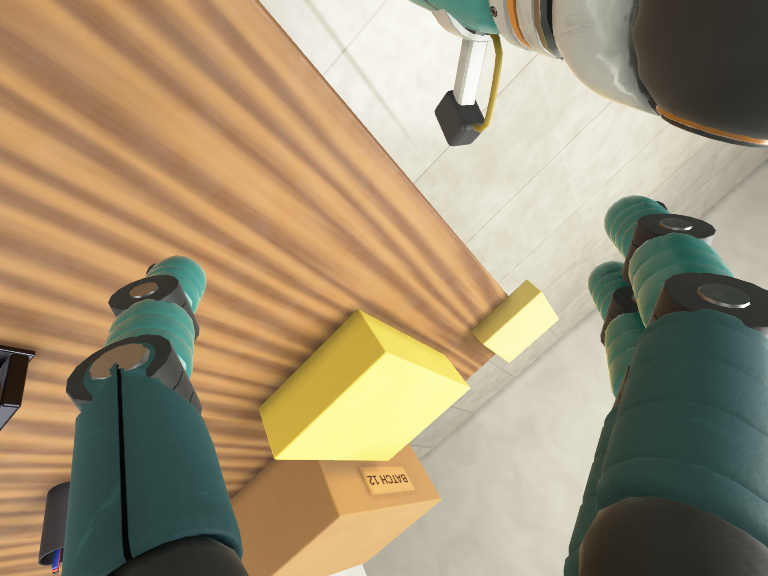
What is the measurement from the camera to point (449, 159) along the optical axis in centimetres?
165.0

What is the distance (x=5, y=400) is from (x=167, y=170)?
1.095ft

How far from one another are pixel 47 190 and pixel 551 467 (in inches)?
161.53

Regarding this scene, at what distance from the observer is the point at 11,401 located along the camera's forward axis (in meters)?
0.446

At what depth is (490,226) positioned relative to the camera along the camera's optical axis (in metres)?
2.103

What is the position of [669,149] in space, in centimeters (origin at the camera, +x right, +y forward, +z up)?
(192.5, 251.0, 93.4)

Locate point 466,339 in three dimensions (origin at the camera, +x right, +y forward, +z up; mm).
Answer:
(250, 1128, -156)

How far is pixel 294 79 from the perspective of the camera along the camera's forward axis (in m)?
0.454

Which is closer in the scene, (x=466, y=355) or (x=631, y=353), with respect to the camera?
(x=631, y=353)

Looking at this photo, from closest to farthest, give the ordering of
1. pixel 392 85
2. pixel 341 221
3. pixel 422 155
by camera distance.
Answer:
pixel 341 221 < pixel 392 85 < pixel 422 155

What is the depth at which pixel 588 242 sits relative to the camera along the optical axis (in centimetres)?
281.0

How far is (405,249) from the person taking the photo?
2.436 ft

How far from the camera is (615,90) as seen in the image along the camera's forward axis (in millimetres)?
119

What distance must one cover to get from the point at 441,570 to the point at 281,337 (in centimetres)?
412.0

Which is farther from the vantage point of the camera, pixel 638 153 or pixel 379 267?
pixel 638 153

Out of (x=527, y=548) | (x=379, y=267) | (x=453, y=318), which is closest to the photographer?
(x=379, y=267)

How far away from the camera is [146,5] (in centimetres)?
35.3

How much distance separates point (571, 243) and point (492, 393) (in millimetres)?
1952

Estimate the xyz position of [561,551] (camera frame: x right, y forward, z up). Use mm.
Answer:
(1556, 3263, -2310)

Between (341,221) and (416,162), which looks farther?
(416,162)

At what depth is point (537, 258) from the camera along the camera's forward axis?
8.504ft

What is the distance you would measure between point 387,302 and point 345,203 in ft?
0.940

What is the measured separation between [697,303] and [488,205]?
202.6 centimetres
